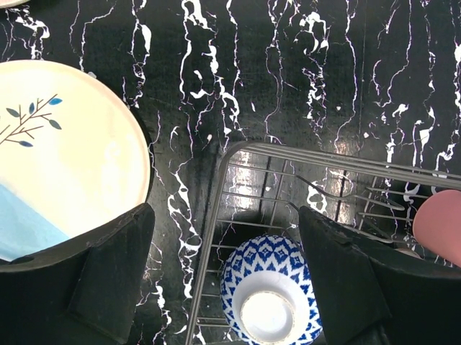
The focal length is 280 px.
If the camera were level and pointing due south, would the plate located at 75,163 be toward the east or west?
east

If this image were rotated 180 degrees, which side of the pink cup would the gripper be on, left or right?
right

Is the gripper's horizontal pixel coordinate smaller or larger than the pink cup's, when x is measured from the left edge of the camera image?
smaller

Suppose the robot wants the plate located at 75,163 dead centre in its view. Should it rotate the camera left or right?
left

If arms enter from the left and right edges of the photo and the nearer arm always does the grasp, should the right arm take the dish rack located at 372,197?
yes

